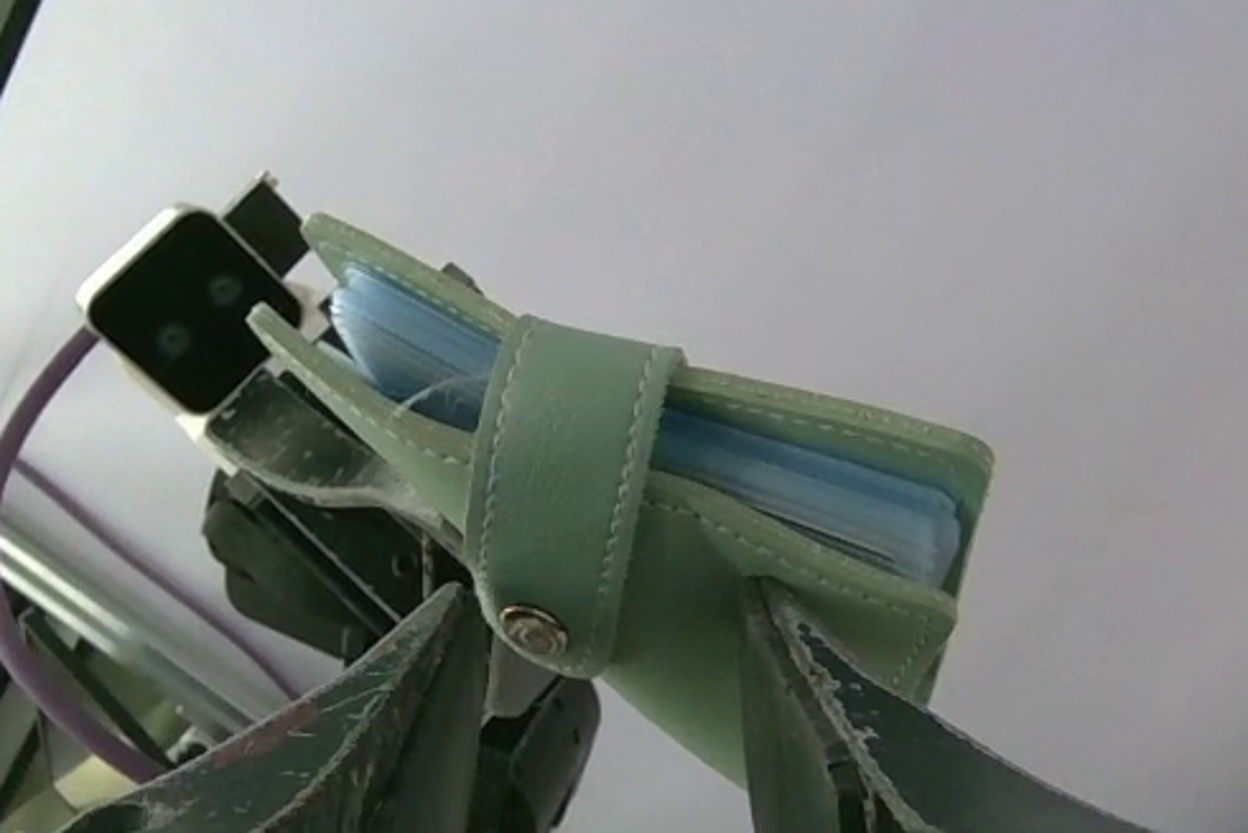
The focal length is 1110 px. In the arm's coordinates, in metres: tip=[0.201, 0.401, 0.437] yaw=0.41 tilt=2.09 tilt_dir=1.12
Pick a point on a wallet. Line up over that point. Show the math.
Wallet: pixel (612, 554)
Going straight down, the gripper lands at: (703, 671)
Gap right in the picture ≈ 0.005 m (measured parallel to the ground, though from here the point appears left of the landing spot)
Gap up in the picture ≈ -0.016 m (measured parallel to the ground, though from here the point appears above the landing spot)
Picture right, in the arm's axes = (cos(yaw), sin(yaw)) = (cos(0.41), sin(0.41)) = (0.917, 0.399)
Picture up, in the arm's axes = (-sin(yaw), cos(yaw)) = (-0.399, 0.917)
Move = gap right × picture right + gap up × picture up = 0.005 × (0.917, 0.399) + (-0.016) × (-0.399, 0.917) = (0.011, -0.013) m
Goal = tip + move = (0.201, 0.401) + (0.011, -0.013) = (0.212, 0.388) m
Length of the move = √(0.011² + (-0.013)²) = 0.017 m
Already lined up (within 0.02 m)? 0.017 < 0.02, so yes
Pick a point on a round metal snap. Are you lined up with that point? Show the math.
Round metal snap: pixel (531, 625)
Going straight down, the gripper lands at: (703, 671)
Gap right in the picture ≈ -0.009 m
Gap up in the picture ≈ -0.007 m (measured parallel to the ground, though from here the point appears above the landing spot)
Picture right, in the arm's axes = (cos(yaw), sin(yaw)) = (cos(0.41), sin(0.41)) = (0.917, 0.399)
Picture up, in the arm's axes = (-sin(yaw), cos(yaw)) = (-0.399, 0.917)
Move = gap right × picture right + gap up × picture up = -0.009 × (0.917, 0.399) + (-0.007) × (-0.399, 0.917) = (-0.005, -0.010) m
Goal = tip + move = (0.201, 0.401) + (-0.005, -0.010) = (0.196, 0.391) m
Length of the move = √((-0.005)² + (-0.010)²) = 0.011 m
Lined up (within 0.02 m)? 0.011 < 0.02, so yes
